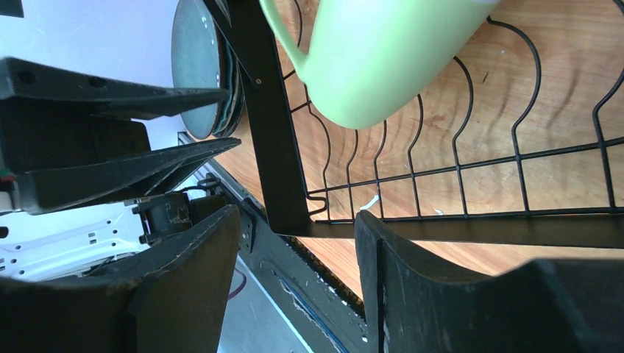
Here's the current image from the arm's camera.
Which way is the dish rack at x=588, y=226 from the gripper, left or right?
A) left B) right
B
